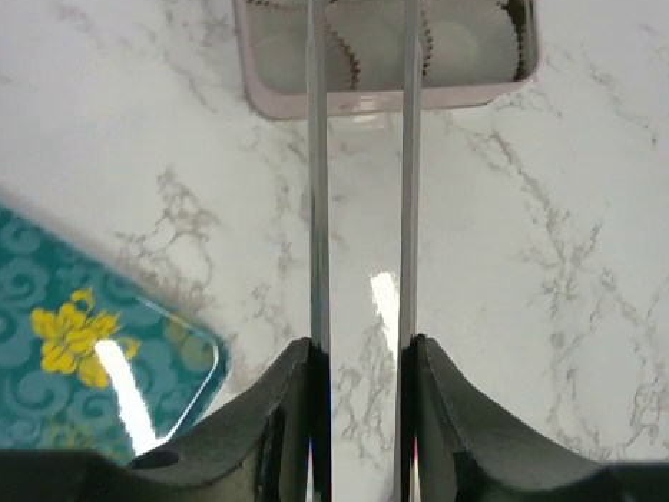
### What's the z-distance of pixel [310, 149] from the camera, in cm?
37.9 cm

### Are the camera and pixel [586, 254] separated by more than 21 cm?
Yes

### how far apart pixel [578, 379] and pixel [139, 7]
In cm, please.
40.4 cm

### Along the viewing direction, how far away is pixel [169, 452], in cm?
7.5 cm

